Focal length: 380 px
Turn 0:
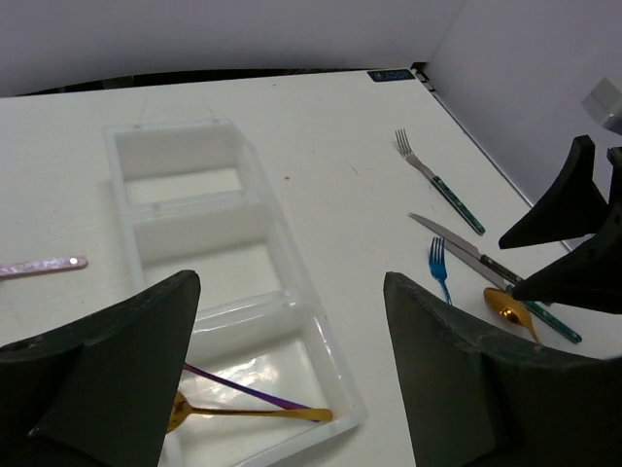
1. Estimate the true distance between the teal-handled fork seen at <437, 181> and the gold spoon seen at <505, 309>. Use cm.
Roughly 22.0 cm.
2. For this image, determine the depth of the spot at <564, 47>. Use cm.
60.2 cm from the camera.
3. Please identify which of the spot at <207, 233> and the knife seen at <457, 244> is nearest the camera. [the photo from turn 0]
The spot at <207, 233>, by the look of it.
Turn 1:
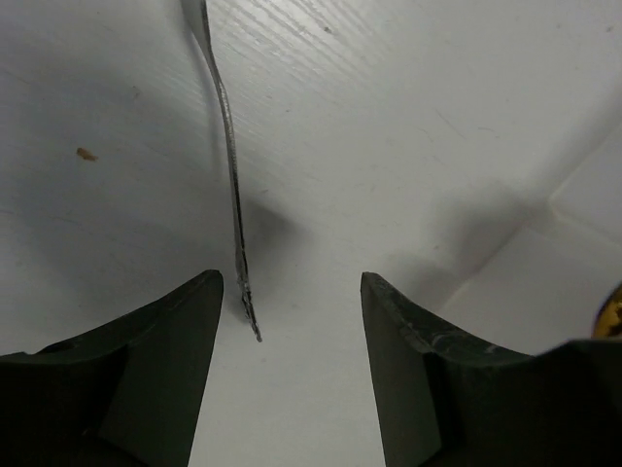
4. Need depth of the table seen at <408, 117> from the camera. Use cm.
17.6 cm or so.
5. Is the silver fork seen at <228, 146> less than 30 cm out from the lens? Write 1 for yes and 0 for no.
1
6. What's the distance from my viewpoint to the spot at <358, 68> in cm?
Its depth is about 15.6 cm.
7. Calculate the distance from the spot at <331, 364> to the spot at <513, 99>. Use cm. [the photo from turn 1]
That's roughly 18.7 cm.
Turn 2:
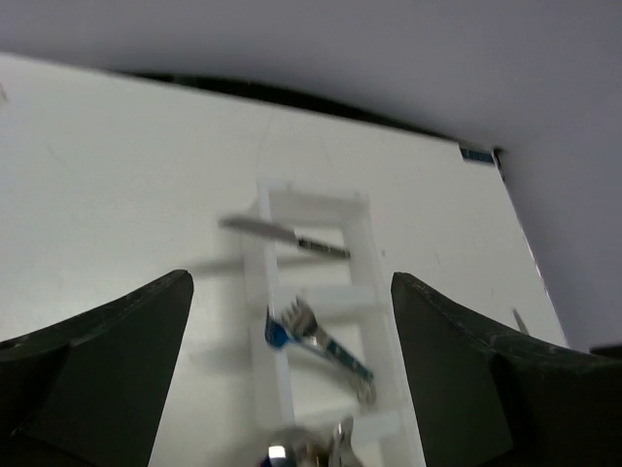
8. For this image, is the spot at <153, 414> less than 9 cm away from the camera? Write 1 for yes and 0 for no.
0
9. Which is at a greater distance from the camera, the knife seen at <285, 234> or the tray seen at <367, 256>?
The more distant is the tray.
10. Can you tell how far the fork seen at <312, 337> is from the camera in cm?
About 35.0 cm from the camera.
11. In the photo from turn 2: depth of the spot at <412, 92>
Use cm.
62.3 cm from the camera.
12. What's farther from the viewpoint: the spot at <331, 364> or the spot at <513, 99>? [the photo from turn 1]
It's the spot at <331, 364>.
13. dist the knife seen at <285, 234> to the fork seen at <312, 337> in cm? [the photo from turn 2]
About 9.9 cm, straight-line.
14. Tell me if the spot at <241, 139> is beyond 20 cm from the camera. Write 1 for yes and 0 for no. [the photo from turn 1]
0
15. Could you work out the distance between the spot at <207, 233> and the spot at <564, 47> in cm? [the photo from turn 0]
About 62.9 cm.
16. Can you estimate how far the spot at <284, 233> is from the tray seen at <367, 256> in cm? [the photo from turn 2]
About 14.0 cm.
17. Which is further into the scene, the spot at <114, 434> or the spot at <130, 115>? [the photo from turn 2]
The spot at <130, 115>, it's more distant.
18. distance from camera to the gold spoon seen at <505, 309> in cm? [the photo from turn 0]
49.9 cm, roughly.
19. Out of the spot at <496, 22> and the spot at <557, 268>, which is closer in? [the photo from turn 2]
The spot at <496, 22> is closer to the camera.
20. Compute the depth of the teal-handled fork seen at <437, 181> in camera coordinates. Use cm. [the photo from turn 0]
About 60.7 cm from the camera.
